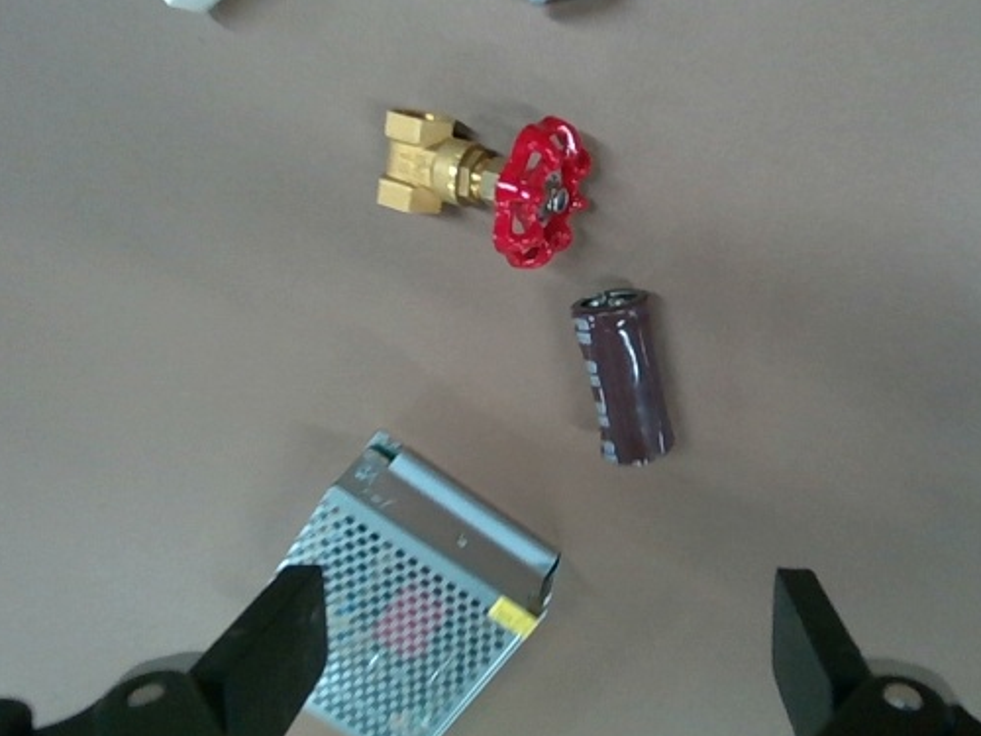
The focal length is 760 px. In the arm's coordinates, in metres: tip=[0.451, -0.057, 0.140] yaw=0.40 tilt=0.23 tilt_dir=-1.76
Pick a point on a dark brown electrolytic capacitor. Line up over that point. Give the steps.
Dark brown electrolytic capacitor: pixel (620, 375)
Going straight down, the gripper lands at: (611, 396)
Offset right in the image ≈ 0.004 m
Offset up in the image ≈ 0.008 m
Image right, in the arm's axes = (cos(yaw), sin(yaw)) = (cos(0.40), sin(0.40)) = (0.921, 0.389)
Image up, in the arm's axes = (-sin(yaw), cos(yaw)) = (-0.389, 0.921)
Move = offset right × image right + offset up × image up = 0.004 × (0.921, 0.389) + 0.008 × (-0.389, 0.921) = (0.001, 0.009) m
Goal = tip + move = (0.451, -0.057) + (0.001, 0.009) = (0.452, -0.048) m
Length of the move = √(0.001² + 0.009²) = 0.009 m
Already lined up (within 0.02 m)? 0.009 < 0.02, so yes
